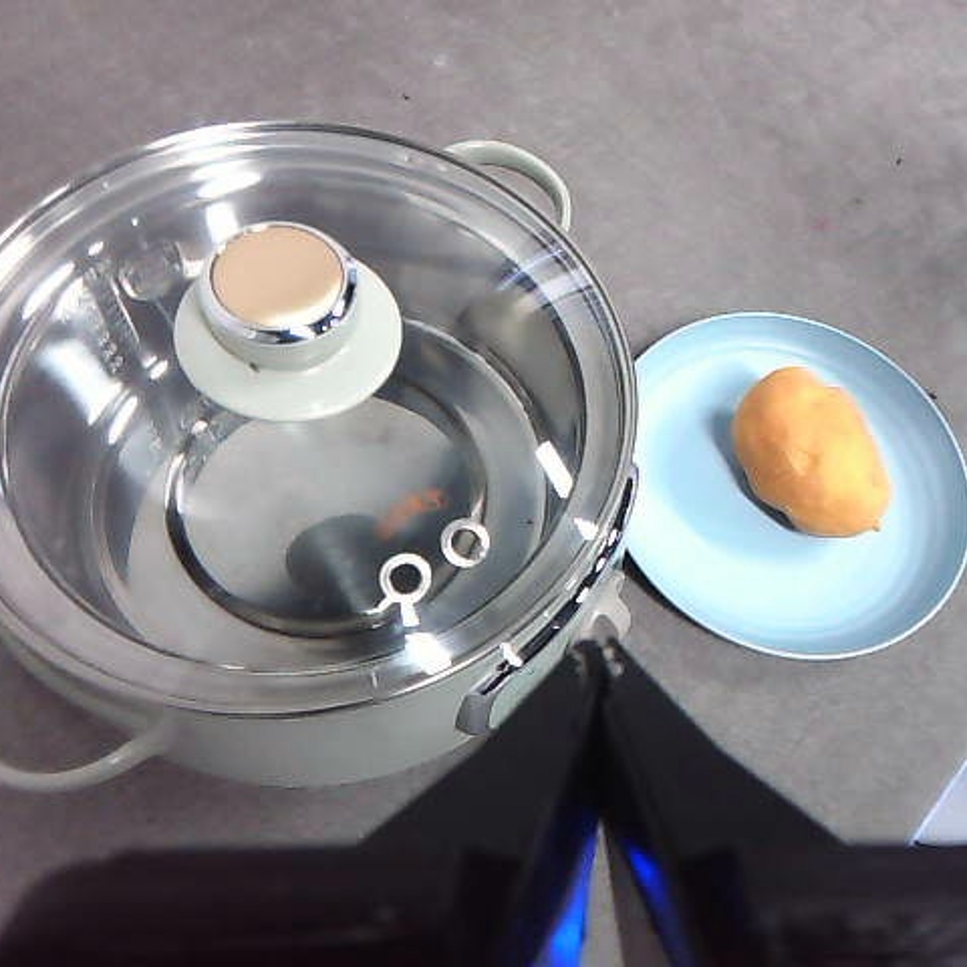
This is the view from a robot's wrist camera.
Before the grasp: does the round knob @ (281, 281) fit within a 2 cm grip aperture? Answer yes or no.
no

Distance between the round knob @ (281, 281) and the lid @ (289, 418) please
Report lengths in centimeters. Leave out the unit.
4.3

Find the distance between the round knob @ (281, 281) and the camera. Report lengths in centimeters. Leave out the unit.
28.3

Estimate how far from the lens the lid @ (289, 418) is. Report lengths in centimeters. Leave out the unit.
29.6

